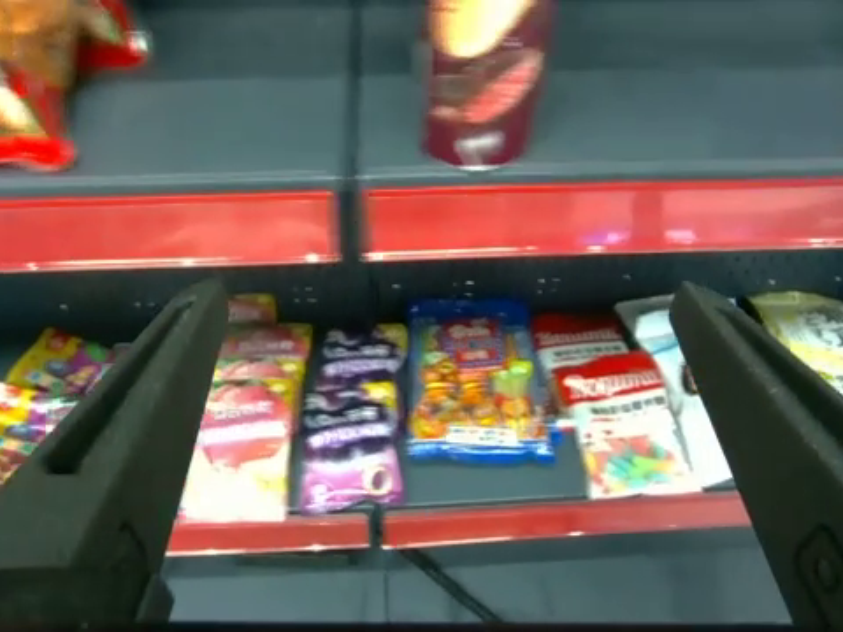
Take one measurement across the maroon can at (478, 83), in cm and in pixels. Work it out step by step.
Physical span ≈ 5.8 cm
Endpoints: (427, 82), (539, 85)
Span in the image = √((539 - 427)² + (85 - 82)²) = 112 px
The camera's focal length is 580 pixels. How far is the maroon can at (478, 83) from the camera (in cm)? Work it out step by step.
Distance = focal length · physical span / span in the image = 580 · 5.8 / 112 = 30.0 cm
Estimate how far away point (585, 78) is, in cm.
41.5
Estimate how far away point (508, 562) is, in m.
0.972
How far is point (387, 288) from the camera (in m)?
0.775
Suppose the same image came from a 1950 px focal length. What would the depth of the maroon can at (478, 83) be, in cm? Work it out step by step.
Distance = focal length · physical span / span in the image = 1950 · 5.8 / 112 = 101.0 cm
